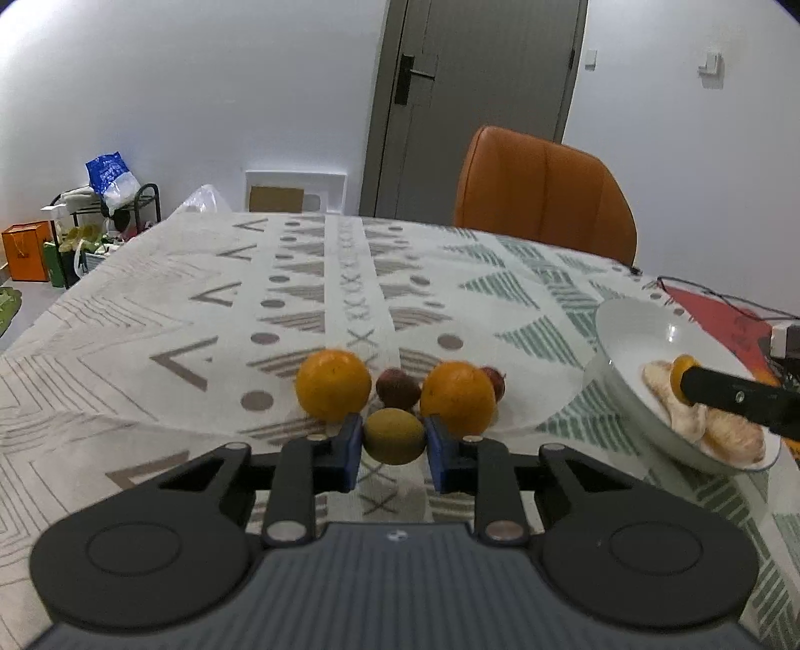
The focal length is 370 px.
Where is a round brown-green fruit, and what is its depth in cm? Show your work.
Pixel: (393, 432)
Opposite edges: (393, 464), (396, 408)
Size in pixels = sqrt((396 - 393)^2 + (464 - 408)^2) = 56 px
Actual size: about 2.1 cm
Distance = focal length * actual size / size in pixels = 370 * 2.1 / 56 = 13.9 cm
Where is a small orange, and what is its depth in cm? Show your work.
Pixel: (331, 382)
Opposite edges: (298, 401), (366, 367)
Size in pixels = sqrt((366 - 298)^2 + (401 - 367)^2) = 76 px
Actual size: about 4.0 cm
Distance = focal length * actual size / size in pixels = 370 * 4.0 / 76 = 19.5 cm
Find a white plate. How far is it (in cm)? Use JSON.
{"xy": [637, 332], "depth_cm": 29.5}
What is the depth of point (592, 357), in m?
0.282
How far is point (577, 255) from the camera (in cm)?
50.6
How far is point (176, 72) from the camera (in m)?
1.143
